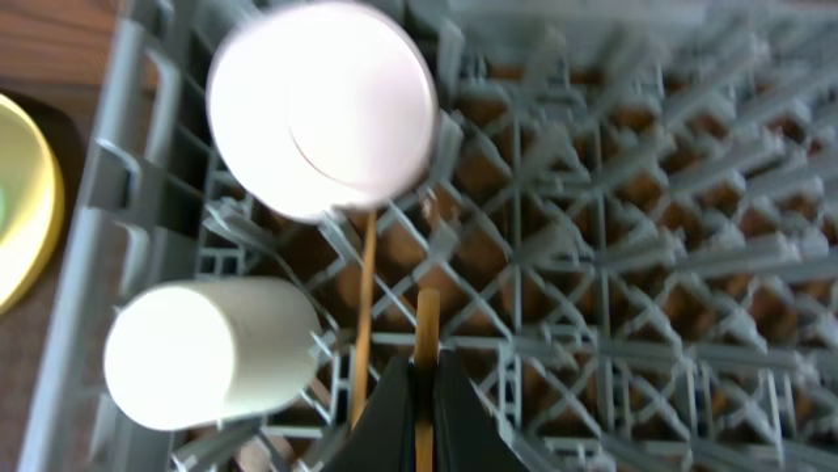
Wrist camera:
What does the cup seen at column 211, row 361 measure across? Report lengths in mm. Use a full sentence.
The true width of the cup seen at column 211, row 361 is 57 mm.
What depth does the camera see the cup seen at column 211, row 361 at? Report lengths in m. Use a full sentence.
The distance between the lens and the cup seen at column 211, row 361 is 0.166 m.
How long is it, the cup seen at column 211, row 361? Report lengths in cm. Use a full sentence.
The estimate for the length of the cup seen at column 211, row 361 is 10.0 cm.
